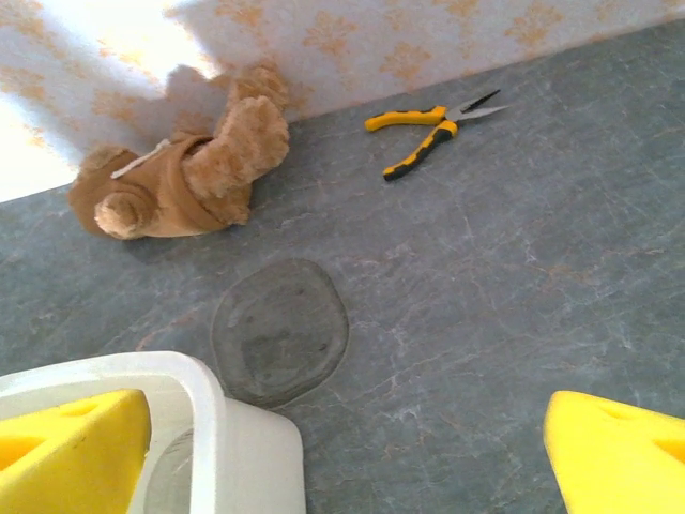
### Would the brown stuffed toy be in the half of this photo touching the neighbouring image if the neighbour went on the left?
yes

### Which side edge of the image, left or right, would the brown stuffed toy reach first if pushed sideways along the shortest route out?
left

